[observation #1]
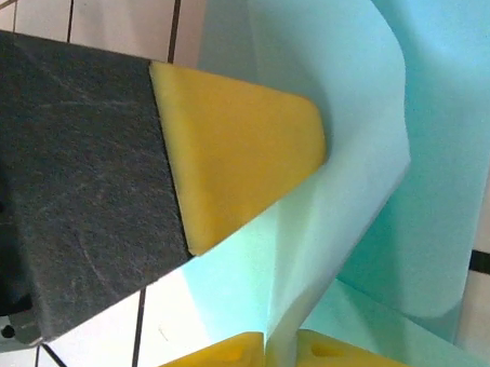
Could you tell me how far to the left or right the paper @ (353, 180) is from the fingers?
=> 1.7cm to the right
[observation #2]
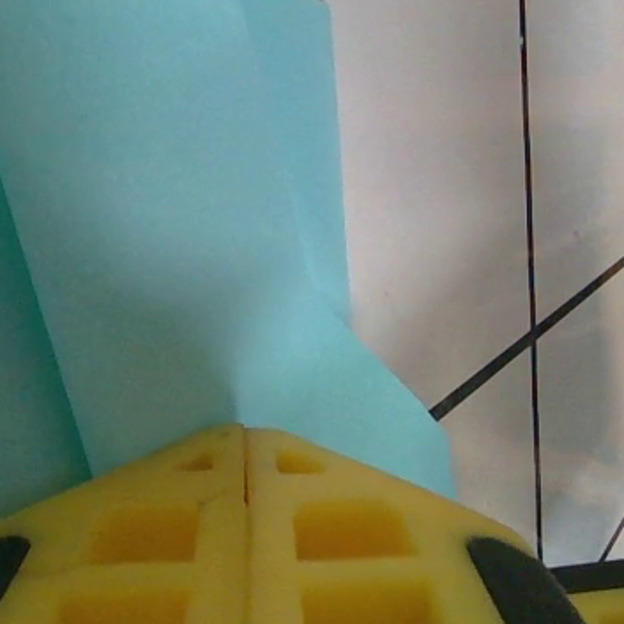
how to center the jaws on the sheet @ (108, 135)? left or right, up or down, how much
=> 1.4cm to the left / 4.7cm up
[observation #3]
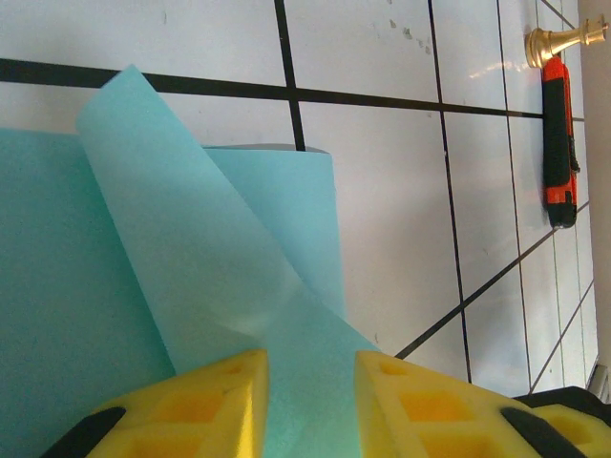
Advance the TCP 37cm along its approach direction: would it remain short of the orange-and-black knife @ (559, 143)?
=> no
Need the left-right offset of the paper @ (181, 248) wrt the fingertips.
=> 2.8cm to the left
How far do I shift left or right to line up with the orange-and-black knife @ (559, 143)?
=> 20.8cm to the right
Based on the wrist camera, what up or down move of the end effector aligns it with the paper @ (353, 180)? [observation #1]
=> 3.2cm up
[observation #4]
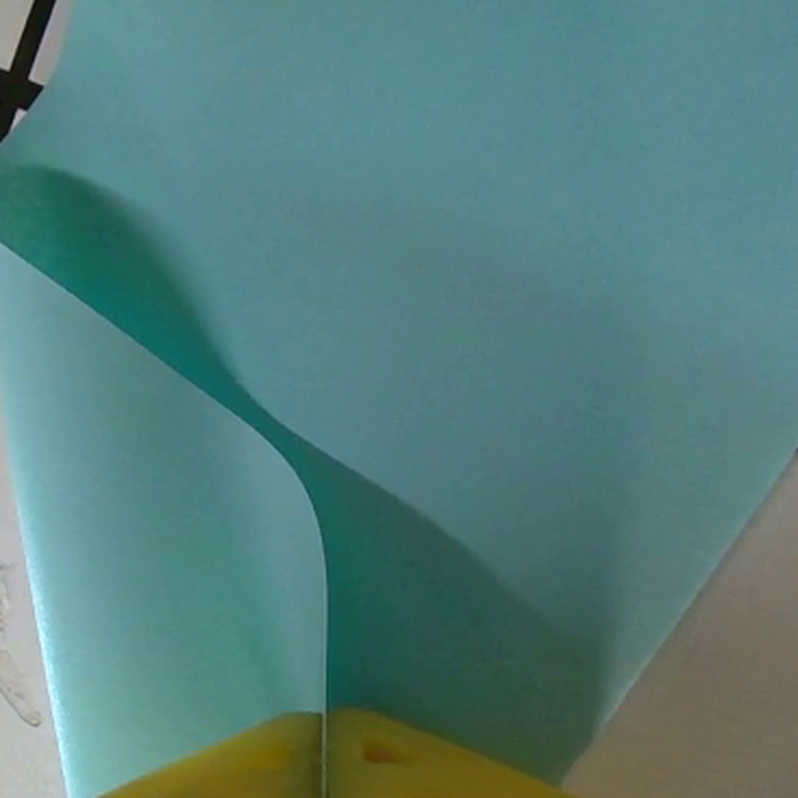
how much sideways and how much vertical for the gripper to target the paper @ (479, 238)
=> 1.6cm to the right / 5.2cm up
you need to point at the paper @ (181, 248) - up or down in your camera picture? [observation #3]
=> up
